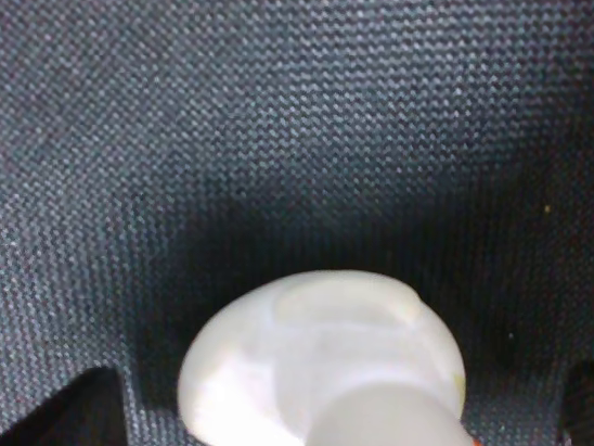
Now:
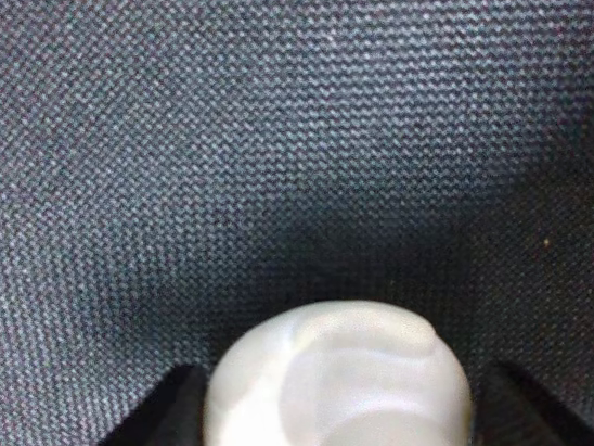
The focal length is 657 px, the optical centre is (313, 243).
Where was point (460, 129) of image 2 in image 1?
[457, 91]
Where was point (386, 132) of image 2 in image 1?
[381, 96]
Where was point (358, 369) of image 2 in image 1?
[353, 339]
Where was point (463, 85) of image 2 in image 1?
[460, 44]
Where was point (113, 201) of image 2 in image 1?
[101, 170]
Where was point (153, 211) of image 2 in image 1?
[143, 180]
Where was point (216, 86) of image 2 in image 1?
[204, 47]
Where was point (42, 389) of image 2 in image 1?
[35, 365]
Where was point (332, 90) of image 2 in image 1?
[325, 51]
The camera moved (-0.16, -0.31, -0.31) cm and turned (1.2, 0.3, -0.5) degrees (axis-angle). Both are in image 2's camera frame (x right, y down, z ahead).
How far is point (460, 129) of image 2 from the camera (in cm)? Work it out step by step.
Match in image 1: (457, 91)
Lens distortion: small
Corrected for the turn = (457, 91) rotated by (-1.2, -0.3, 0.5) degrees = (454, 107)
Shift in y = 107 − 129 = -22 px
Pixels from centre = 107 − 243 = -136 px
Depth = (focal length × move down − pixels from centre × move ahead) / shift = (657 × (-0.31) − (-136) × (-0.31)) / (-22) = (-203.67 − 42.16) / (-22) = -245.83 / (-22) = 11.2 cm
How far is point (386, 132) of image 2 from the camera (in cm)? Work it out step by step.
Match in image 1: (381, 96)
Lens distortion: small
Corrected for the turn = (381, 96) rotated by (-1.2, -0.3, 0.5) degrees = (378, 111)
Shift in y = 111 − 132 = -21 px
Pixels from centre = 111 − 243 = -132 px
Depth = (focal length × move down − pixels from centre × move ahead) / shift = (657 × (-0.31) − (-132) × (-0.31)) / (-21) = (-203.67 − 40.92) / (-21) = -244.59 / (-21) = 11.6 cm
